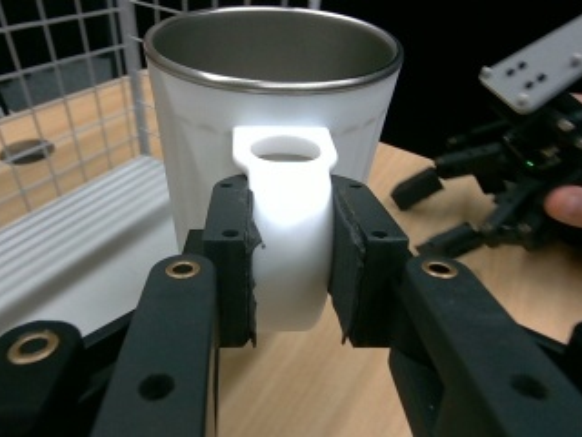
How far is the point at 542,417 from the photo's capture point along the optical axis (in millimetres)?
47

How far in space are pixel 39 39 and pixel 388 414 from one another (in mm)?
1406

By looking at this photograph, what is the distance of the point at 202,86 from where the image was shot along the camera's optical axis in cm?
9.9

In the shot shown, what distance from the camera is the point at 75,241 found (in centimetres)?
25.6

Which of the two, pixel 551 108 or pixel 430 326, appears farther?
pixel 551 108

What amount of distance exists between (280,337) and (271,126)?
0.541ft

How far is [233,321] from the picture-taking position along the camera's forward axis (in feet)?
0.266

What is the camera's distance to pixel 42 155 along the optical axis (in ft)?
1.172

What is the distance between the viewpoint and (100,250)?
0.254 meters

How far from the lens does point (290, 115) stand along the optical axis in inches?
4.04

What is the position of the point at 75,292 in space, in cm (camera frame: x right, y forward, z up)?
(-12.9, 22.5, -4.4)

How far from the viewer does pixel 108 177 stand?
1.031 feet

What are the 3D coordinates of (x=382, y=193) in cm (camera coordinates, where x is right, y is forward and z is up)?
(8.3, 36.9, 2.2)

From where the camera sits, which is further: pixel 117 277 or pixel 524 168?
pixel 524 168

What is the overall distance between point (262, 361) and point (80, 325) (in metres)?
0.104

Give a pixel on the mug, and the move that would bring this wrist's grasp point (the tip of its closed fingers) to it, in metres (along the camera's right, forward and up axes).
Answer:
(275, 101), offset (0.000, -0.008, 0.025)

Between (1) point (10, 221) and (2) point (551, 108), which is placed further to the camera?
(1) point (10, 221)

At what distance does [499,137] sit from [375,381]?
0.205 meters
